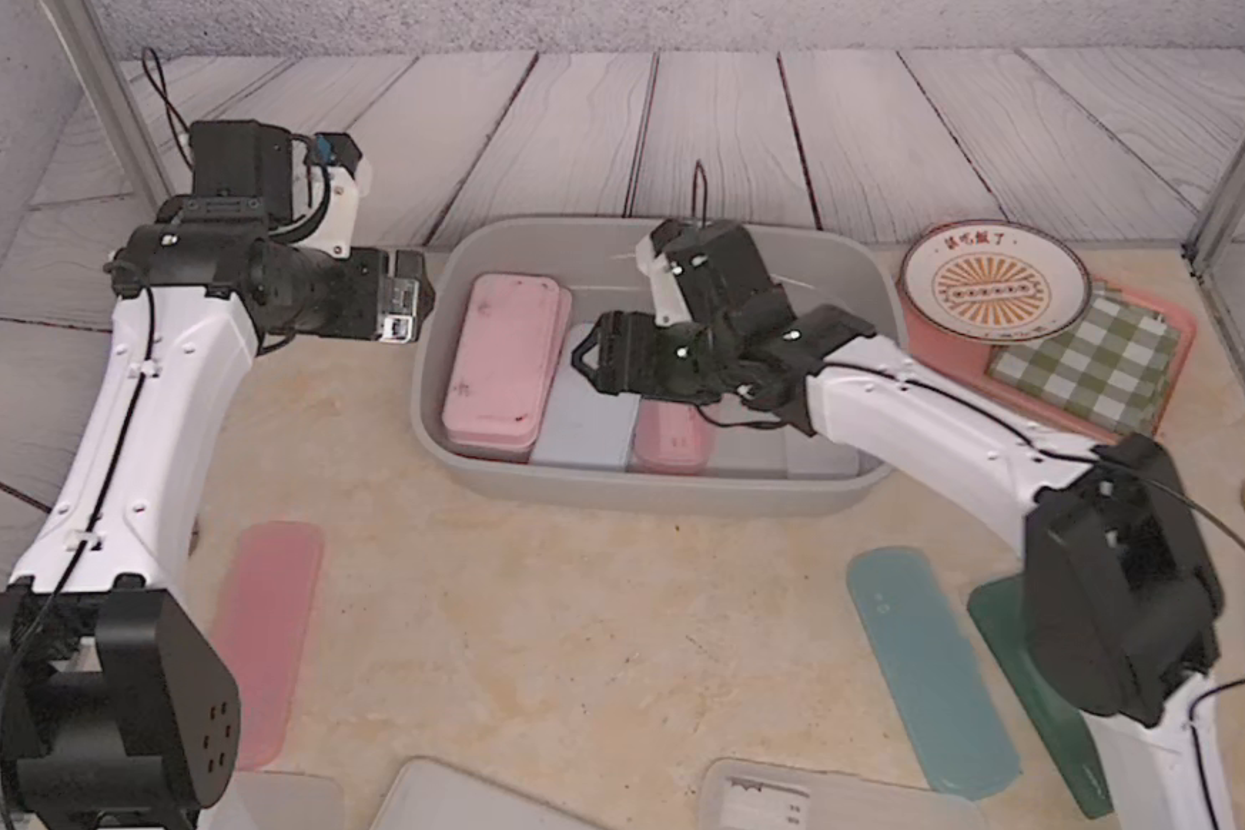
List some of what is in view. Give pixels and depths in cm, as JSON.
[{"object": "green checkered cloth", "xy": [1124, 342], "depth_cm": 113.2}, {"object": "orange patterned plate", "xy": [993, 278], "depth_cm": 119.5}, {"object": "teal pencil case", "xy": [949, 706], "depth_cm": 89.4}, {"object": "pink serving tray", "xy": [1187, 332], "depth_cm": 113.7}]
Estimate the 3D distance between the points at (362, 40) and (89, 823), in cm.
76.1
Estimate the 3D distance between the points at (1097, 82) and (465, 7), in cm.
64.7
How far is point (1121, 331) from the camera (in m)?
1.138
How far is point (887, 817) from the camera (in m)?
0.829
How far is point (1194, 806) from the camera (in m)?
0.597
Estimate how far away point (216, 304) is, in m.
0.568
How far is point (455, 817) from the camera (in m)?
0.816
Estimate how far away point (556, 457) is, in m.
1.018
